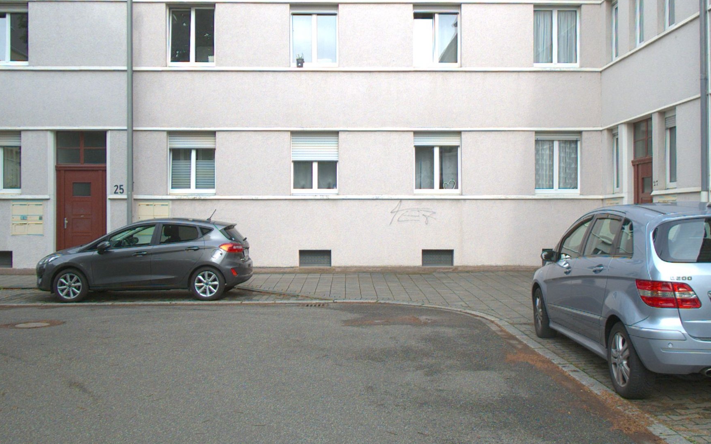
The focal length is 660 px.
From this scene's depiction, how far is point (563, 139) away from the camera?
1648 centimetres

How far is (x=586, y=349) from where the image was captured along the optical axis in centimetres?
730

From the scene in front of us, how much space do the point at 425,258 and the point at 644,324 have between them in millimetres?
11225

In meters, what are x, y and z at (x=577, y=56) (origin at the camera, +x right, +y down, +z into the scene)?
(5.57, -3.95, 16.46)

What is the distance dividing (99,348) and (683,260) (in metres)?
6.06

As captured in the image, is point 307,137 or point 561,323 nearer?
point 561,323

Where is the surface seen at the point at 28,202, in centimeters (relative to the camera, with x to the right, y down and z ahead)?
(-794, -44, 1604)

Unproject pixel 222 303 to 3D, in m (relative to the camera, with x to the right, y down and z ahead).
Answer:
(-2.38, 1.39, 11.85)

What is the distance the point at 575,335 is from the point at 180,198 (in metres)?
11.3

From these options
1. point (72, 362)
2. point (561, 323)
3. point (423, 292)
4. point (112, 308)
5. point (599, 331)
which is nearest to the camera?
point (599, 331)

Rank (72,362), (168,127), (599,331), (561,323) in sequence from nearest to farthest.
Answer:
(599,331) → (72,362) → (561,323) → (168,127)

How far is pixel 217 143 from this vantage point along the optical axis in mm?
16154

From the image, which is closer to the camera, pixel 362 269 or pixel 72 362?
pixel 72 362

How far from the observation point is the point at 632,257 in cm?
559

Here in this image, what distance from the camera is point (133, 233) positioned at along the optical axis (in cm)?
1344

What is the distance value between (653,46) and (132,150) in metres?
11.9

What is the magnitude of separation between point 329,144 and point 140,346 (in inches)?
377

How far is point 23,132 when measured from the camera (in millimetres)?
15972

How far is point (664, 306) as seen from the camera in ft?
17.0

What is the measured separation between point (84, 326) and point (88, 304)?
2963mm

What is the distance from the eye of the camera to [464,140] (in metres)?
16.3

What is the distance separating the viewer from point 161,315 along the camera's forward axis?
10.2 meters

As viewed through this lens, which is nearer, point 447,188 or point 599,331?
point 599,331
